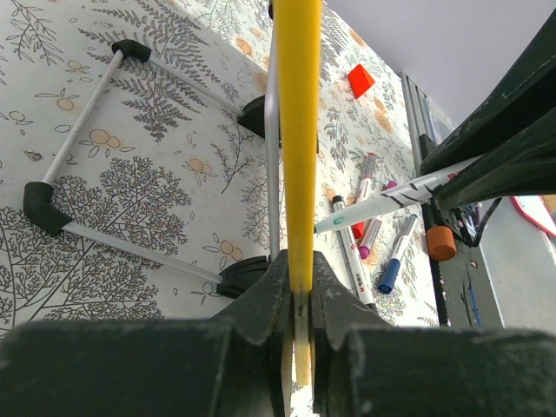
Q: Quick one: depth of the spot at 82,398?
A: 3.2 centimetres
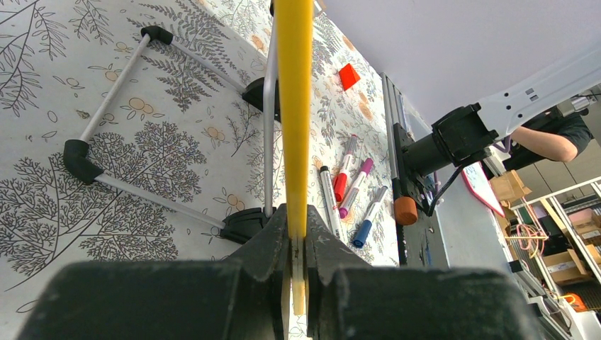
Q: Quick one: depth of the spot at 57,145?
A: 16.4 centimetres
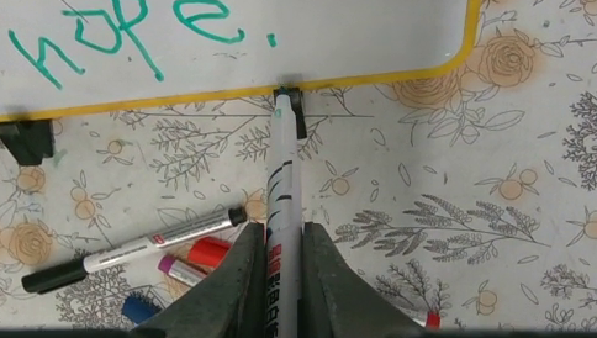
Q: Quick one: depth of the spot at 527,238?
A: 28.3 centimetres
